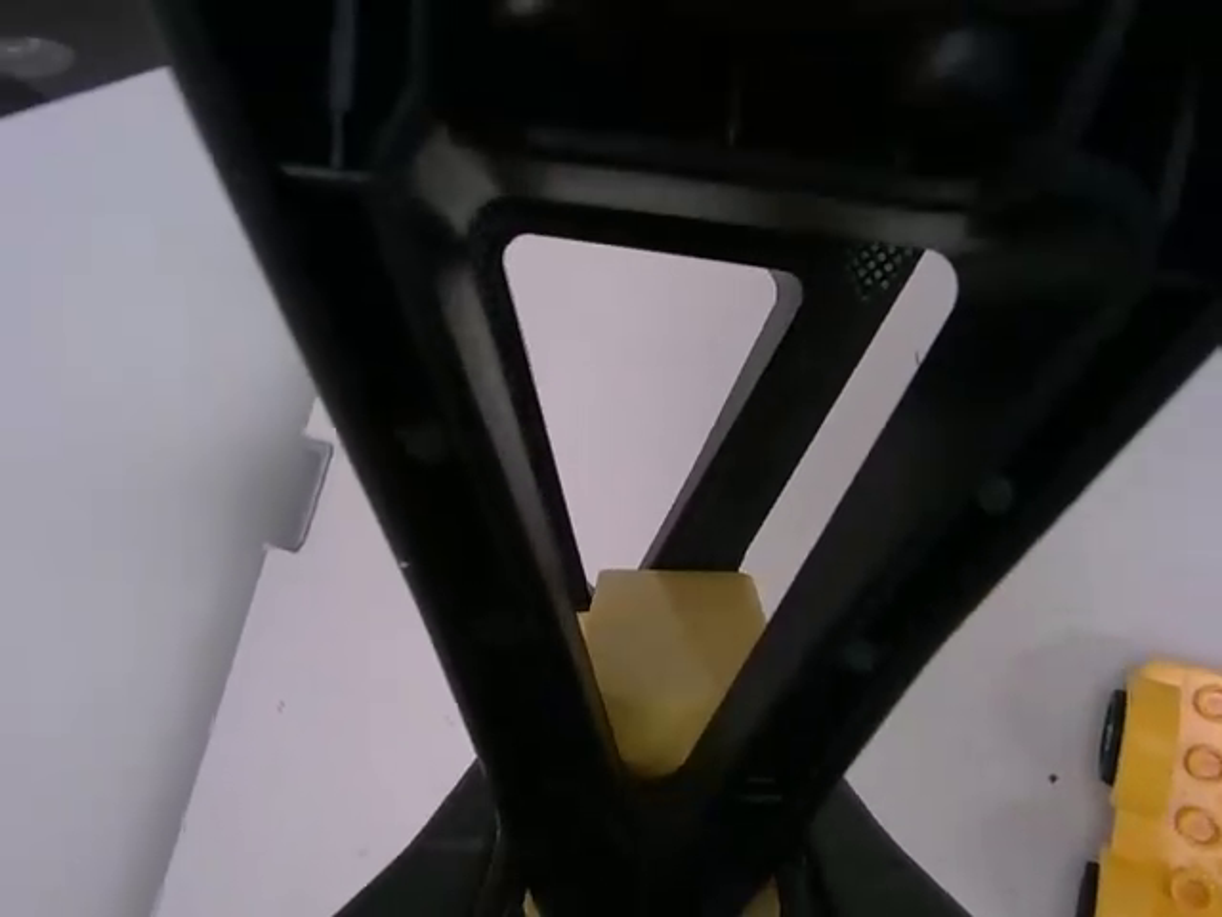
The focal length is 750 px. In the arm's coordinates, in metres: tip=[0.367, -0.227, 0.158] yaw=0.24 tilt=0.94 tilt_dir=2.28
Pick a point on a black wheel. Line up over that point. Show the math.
Black wheel: at (1114, 721)
Where the gripper would land: (934, 732)
Gap right in the image ≈ 0.052 m
Gap up in the image ≈ 0.003 m
Image right, in the arm's axes = (cos(yaw), sin(yaw)) = (cos(0.24), sin(0.24)) = (0.971, 0.238)
Image up, in the arm's axes = (-sin(yaw), cos(yaw)) = (-0.238, 0.971)
Move = gap right · image right + gap up · image up = 0.052 · (0.971, 0.238) + 0.003 · (-0.238, 0.971) = (0.050, 0.015) m
Goal = tip + move = (0.367, -0.227) + (0.050, 0.015) = (0.417, -0.212) m
Distance to move = √(0.050² + 0.015²) = 0.052 m
Lined up to begin with (within 0.02 m)? 0.052 ≥ 0.02, so no
